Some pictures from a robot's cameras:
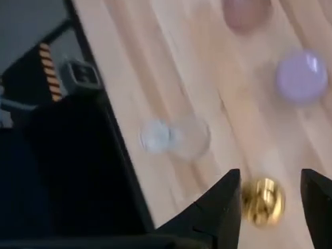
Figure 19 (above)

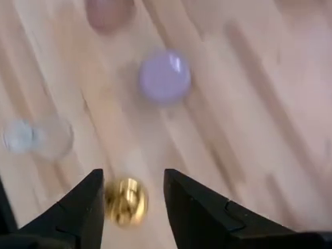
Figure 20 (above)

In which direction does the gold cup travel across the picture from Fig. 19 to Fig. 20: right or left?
left
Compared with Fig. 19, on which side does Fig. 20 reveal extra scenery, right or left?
right
